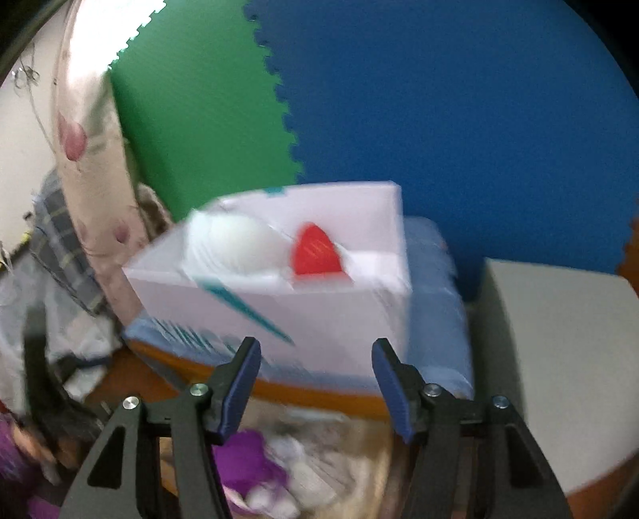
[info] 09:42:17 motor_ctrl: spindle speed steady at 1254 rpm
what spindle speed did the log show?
1254 rpm
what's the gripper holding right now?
nothing
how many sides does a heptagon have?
a heptagon has seven sides.
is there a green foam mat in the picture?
yes, there's a green one up against the wall.
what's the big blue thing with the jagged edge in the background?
it's a foam mat with interlocking edges.
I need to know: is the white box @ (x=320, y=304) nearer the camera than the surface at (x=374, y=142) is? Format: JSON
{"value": true}
